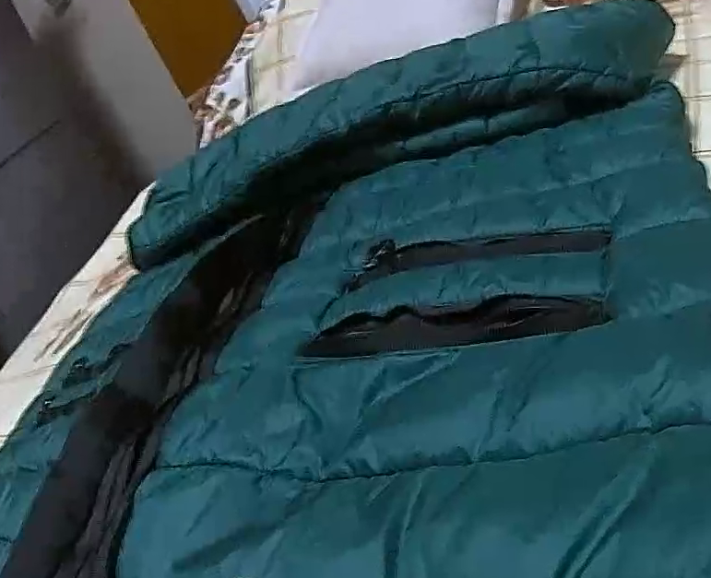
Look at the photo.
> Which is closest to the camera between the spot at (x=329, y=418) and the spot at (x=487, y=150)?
spot at (x=329, y=418)
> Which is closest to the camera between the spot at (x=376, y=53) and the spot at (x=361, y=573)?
spot at (x=361, y=573)
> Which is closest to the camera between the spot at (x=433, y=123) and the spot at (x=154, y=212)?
spot at (x=433, y=123)
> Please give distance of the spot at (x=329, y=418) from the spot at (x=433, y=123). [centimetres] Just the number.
21.2
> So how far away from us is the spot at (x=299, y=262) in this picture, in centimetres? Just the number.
28.6
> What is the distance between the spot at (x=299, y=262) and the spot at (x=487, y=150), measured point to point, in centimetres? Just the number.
11.6
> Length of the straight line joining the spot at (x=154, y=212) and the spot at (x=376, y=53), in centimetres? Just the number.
58.0
